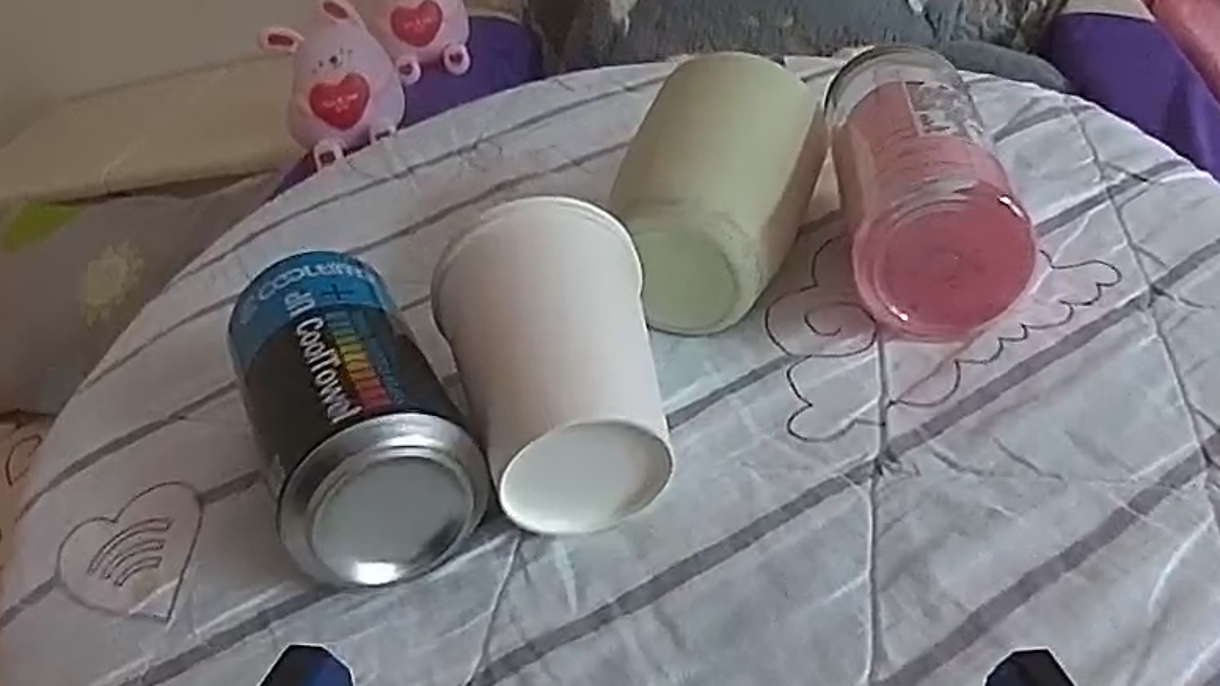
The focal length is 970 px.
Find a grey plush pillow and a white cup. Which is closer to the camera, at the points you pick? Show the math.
Grey plush pillow: pixel (57, 289), depth ≈ 106.3 cm
White cup: pixel (537, 289), depth ≈ 29.0 cm
Depths: 29.0 < 106.3
Closer: white cup
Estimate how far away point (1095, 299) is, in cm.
34.3
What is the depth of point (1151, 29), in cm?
89.0
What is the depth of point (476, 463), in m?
0.27
